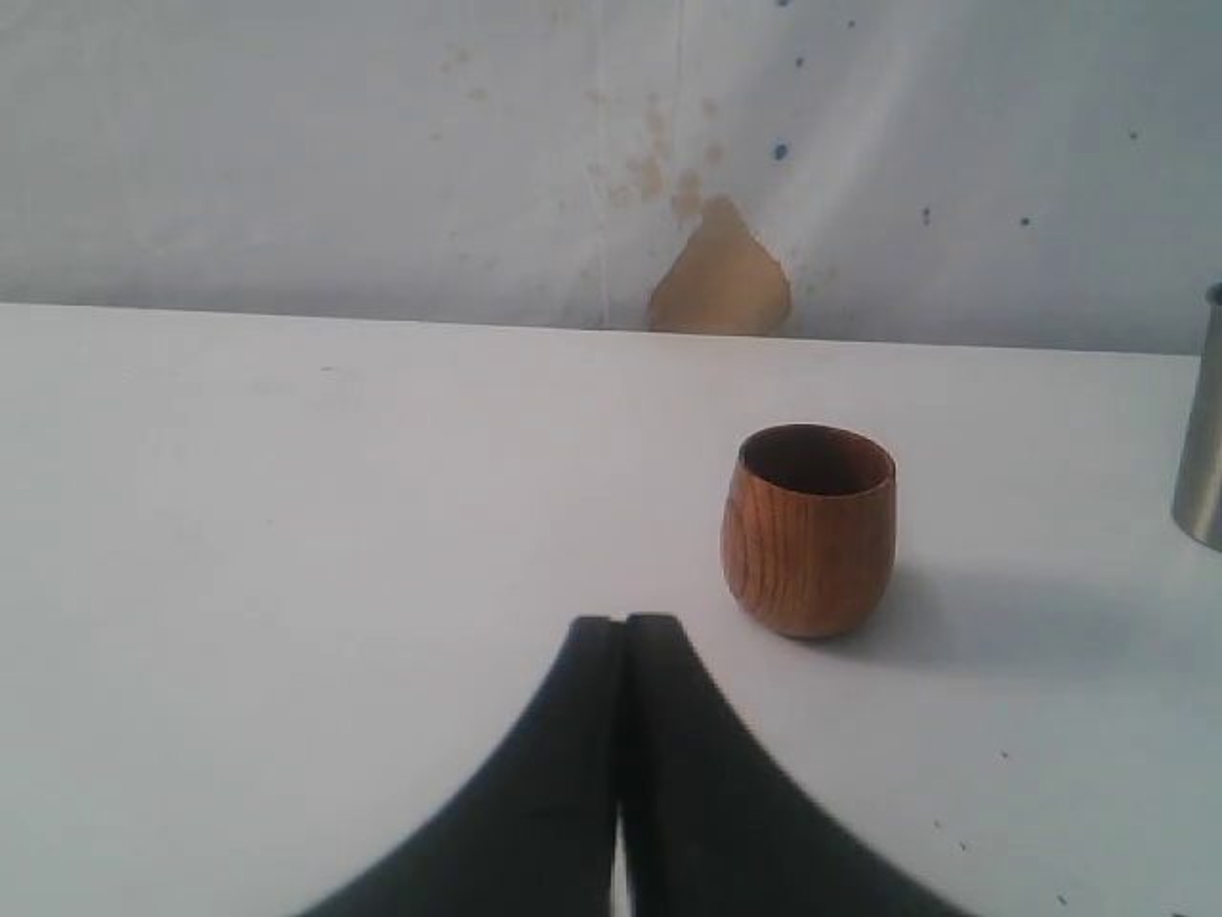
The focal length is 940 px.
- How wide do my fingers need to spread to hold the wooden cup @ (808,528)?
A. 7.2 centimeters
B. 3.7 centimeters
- A
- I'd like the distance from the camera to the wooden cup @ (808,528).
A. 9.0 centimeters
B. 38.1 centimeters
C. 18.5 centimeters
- B
